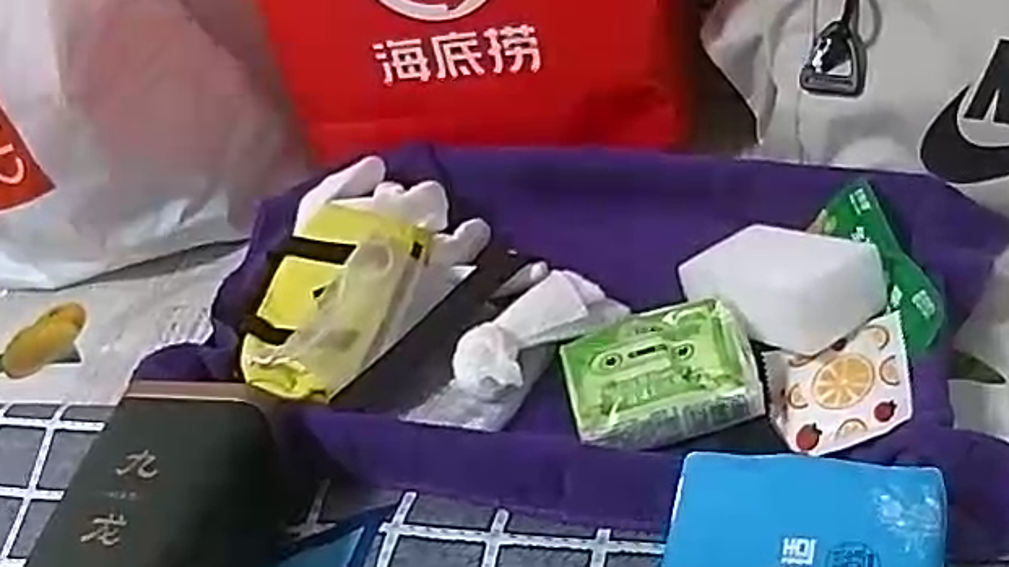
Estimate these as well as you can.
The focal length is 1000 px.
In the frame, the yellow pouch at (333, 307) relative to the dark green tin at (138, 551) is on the right.
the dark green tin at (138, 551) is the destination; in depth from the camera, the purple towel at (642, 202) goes closer
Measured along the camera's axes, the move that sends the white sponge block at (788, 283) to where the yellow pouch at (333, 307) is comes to 19.8 cm to the left, 0.6 cm down and 2.4 cm forward.
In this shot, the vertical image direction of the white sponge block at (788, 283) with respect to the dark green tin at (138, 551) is up.
